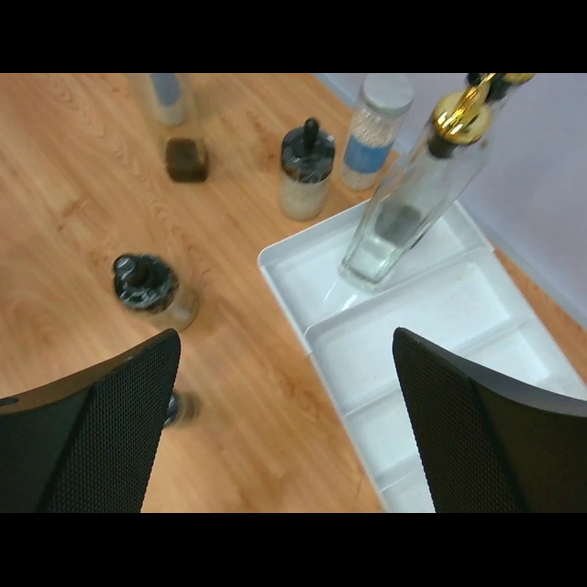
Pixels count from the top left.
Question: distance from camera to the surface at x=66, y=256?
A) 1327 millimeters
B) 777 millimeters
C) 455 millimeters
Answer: C) 455 millimeters

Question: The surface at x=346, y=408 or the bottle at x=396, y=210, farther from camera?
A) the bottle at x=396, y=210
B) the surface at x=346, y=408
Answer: B) the surface at x=346, y=408

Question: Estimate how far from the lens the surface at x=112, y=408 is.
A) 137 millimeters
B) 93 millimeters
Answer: B) 93 millimeters

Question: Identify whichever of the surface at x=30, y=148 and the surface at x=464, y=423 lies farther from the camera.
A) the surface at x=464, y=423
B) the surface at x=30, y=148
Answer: B) the surface at x=30, y=148

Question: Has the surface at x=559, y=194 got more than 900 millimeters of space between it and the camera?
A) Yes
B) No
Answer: B) No

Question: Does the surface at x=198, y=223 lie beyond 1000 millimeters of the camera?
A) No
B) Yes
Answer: A) No

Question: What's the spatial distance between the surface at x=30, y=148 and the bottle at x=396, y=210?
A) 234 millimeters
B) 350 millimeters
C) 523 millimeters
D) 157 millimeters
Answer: C) 523 millimeters

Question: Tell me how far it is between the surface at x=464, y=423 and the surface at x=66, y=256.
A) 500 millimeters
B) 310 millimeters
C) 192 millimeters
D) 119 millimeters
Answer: A) 500 millimeters

